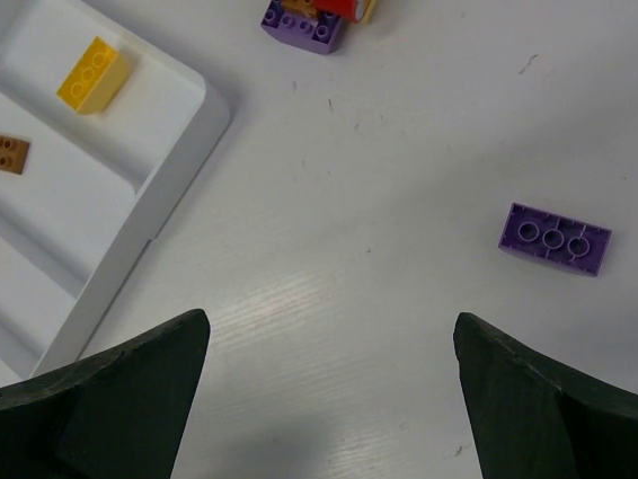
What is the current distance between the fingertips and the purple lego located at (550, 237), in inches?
About 8.1 inches

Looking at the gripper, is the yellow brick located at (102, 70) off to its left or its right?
Left

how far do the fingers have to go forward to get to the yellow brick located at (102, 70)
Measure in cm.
About 28.8 centimetres

